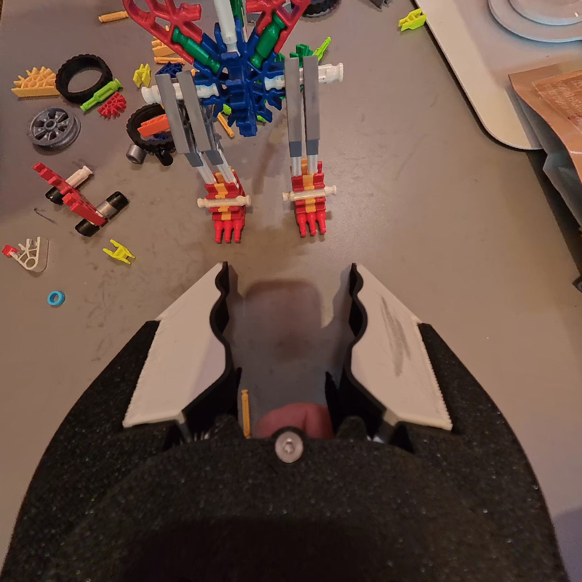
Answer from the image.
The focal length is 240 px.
Along the camera's viewing axis, pixel column 359, row 121 is 17.8 centimetres out.
Between pixel column 76, row 36 and pixel column 448, row 276, the one that lies farther from the camera is pixel column 76, row 36.
Of pixel column 175, row 28 and pixel column 38, row 246, the camera is farther from pixel column 38, row 246.
Pixel column 198, row 243 lies at roughly 16.6 centimetres from the camera.
From where the picture was taken, pixel column 494, row 316 is about 14.0 centimetres away.
The distance separating pixel column 76, row 36 and pixel column 175, row 28 is roughly 24.3 centimetres.
